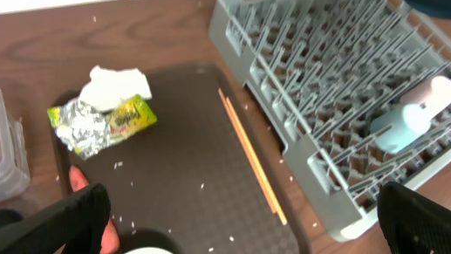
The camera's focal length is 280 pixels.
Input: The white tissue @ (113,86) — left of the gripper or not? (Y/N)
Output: Y
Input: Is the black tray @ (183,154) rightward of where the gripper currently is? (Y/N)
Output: N
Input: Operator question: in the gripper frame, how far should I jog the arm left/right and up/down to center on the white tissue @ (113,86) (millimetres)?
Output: 216 mm left, 118 mm down.
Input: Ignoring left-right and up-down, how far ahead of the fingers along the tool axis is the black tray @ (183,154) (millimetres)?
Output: Approximately 305 mm.
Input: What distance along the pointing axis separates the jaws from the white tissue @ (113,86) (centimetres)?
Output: 35.6 cm forward.
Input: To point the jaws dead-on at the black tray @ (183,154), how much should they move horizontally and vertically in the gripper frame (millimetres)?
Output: 100 mm left, 216 mm down.
